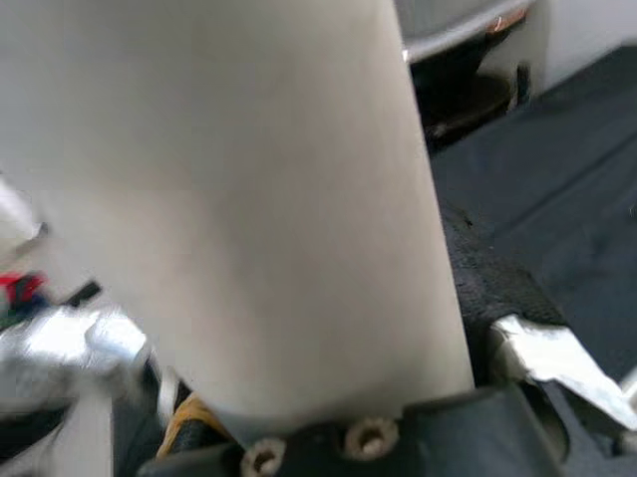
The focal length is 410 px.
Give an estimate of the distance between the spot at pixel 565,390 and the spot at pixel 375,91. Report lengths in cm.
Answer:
About 6.2 centimetres, straight-line.
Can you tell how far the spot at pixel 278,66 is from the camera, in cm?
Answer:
The spot at pixel 278,66 sits about 4.2 centimetres away.
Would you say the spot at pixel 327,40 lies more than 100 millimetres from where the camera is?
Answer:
no
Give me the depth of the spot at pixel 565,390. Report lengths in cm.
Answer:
The depth is 7.1 centimetres.
